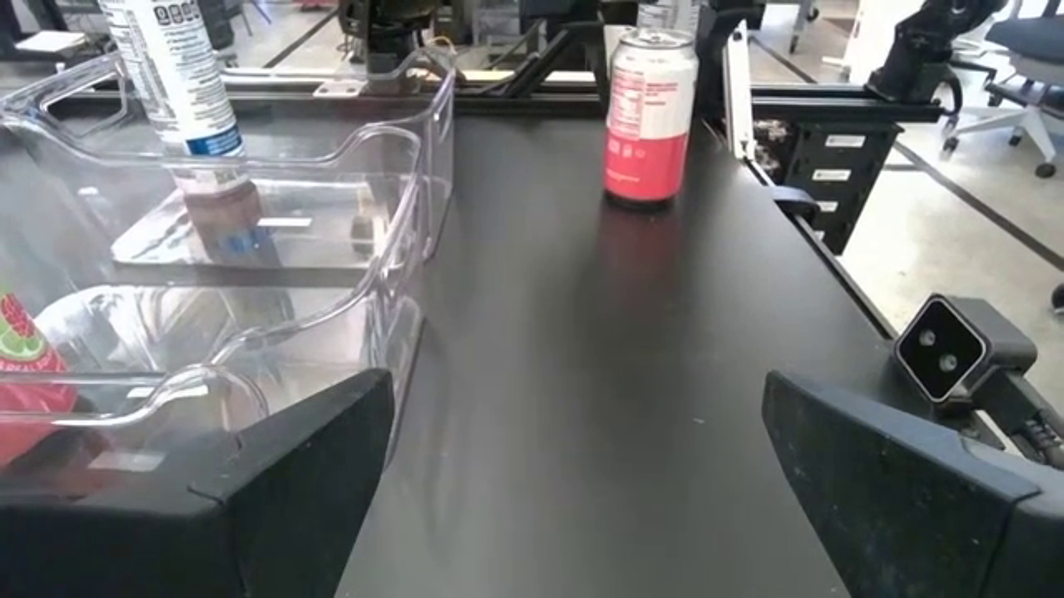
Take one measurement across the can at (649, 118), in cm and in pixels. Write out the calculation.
Real size ≈ 6.2 cm
Edge pixels: (608, 115), (688, 121)
Size in pixels = √((688 - 608)² + (121 - 115)²) = 80 px
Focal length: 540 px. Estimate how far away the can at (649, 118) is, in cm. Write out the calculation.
Depth = focal length × real size / size in pixels = 540 × 6.2 / 80 = 41.9 cm
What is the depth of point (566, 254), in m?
0.399
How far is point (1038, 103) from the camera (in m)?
2.790
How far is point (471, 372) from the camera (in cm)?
30.4
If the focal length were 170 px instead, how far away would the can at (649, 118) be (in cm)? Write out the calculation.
Depth = focal length × real size / size in pixels = 170 × 6.2 / 80 = 13.2 cm
